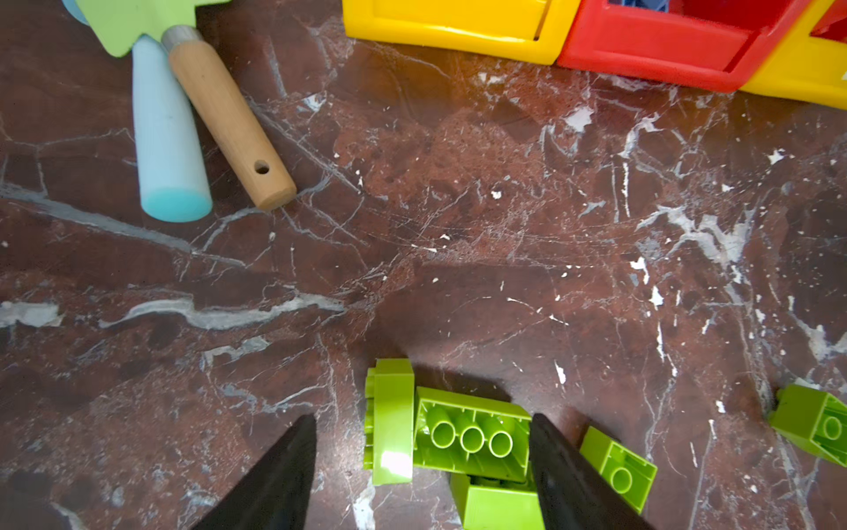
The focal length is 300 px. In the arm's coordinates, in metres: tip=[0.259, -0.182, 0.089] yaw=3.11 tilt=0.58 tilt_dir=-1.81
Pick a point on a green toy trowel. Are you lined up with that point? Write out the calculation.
Green toy trowel: pixel (121, 20)
Going straight down, the gripper lands at: (405, 386)
Error right in the image ≈ -0.141 m
Error up in the image ≈ 0.170 m
Image right, in the arm's axes = (cos(yaw), sin(yaw)) = (cos(3.11), sin(3.11)) = (-1.000, 0.032)
Image up, in the arm's axes = (-sin(yaw), cos(yaw)) = (-0.032, -1.000)
Move = error right * image right + error up * image up = -0.141 * (-1.000, 0.032) + 0.170 * (-0.032, -1.000) = (0.136, -0.175) m
New position = tip + move = (0.259, -0.182) + (0.136, -0.175) = (0.395, -0.357) m
Distance to move = sqrt(0.136^2 + (-0.175)^2) = 0.222 m
Lined up (within 0.02 m)? 0.222 >= 0.02, so no
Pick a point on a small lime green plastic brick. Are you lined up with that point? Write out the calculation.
Small lime green plastic brick: pixel (627, 471)
Going straight down, the gripper lands at: (405, 386)
Error right in the image ≈ 0.127 m
Error up in the image ≈ -0.052 m
Image right, in the arm's axes = (cos(yaw), sin(yaw)) = (cos(3.11), sin(3.11)) = (-1.000, 0.032)
Image up, in the arm's axes = (-sin(yaw), cos(yaw)) = (-0.032, -1.000)
Move = error right * image right + error up * image up = 0.127 * (-1.000, 0.032) + (-0.052) * (-0.032, -1.000) = (-0.125, 0.056) m
New position = tip + move = (0.259, -0.182) + (-0.125, 0.056) = (0.134, -0.126) m
Distance to move = sqrt((-0.125)^2 + 0.056^2) = 0.137 m
Lined up (within 0.02 m)? 0.137 >= 0.02, so no
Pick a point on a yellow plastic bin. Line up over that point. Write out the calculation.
Yellow plastic bin: pixel (519, 30)
Going straight down, the gripper lands at: (405, 386)
Error right in the image ≈ 0.060 m
Error up in the image ≈ 0.174 m
Image right, in the arm's axes = (cos(yaw), sin(yaw)) = (cos(3.11), sin(3.11)) = (-1.000, 0.032)
Image up, in the arm's axes = (-sin(yaw), cos(yaw)) = (-0.032, -1.000)
Move = error right * image right + error up * image up = 0.060 * (-1.000, 0.032) + 0.174 * (-0.032, -1.000) = (-0.066, -0.172) m
New position = tip + move = (0.259, -0.182) + (-0.066, -0.172) = (0.193, -0.354) m
Distance to move = sqrt((-0.066)^2 + (-0.172)^2) = 0.184 m
Already lined up (within 0.02 m)? 0.184 >= 0.02, so no
